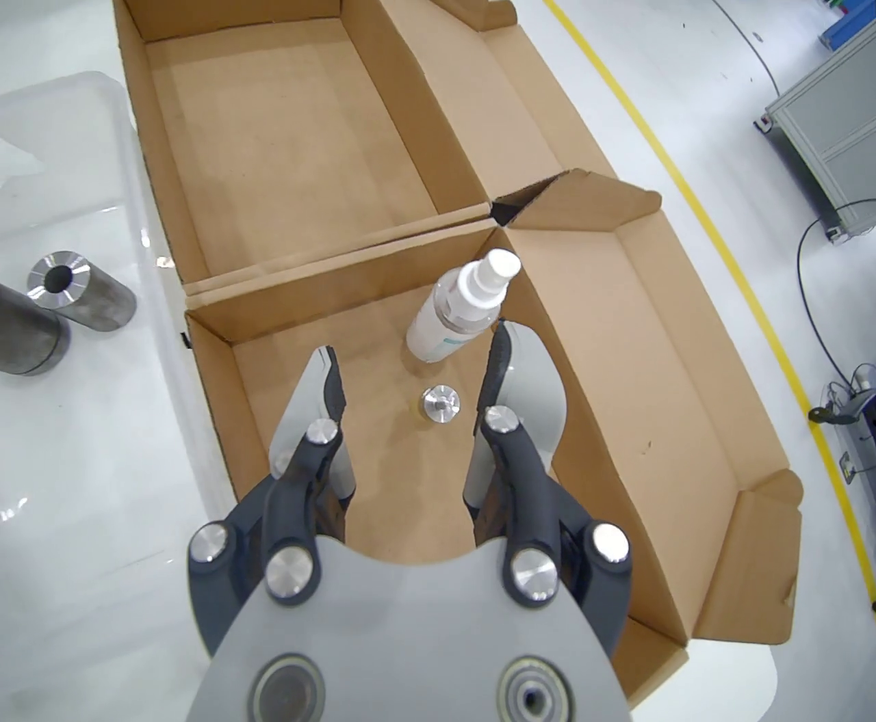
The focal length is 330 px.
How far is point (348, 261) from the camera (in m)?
0.208
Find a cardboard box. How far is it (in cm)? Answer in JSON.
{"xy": [671, 447], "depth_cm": 26.3}
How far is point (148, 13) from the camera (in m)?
0.264
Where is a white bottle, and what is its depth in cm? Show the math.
Location: (460, 307)
Edges: (442, 275), (484, 329)
Apparent size = √((484 - 442)² + (329 - 275)²) = 68 px
True size ≈ 3.9 cm
Distance = focal length · true size / apparent size = 330 · 3.9 / 68 = 18.9 cm
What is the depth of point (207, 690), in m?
0.043
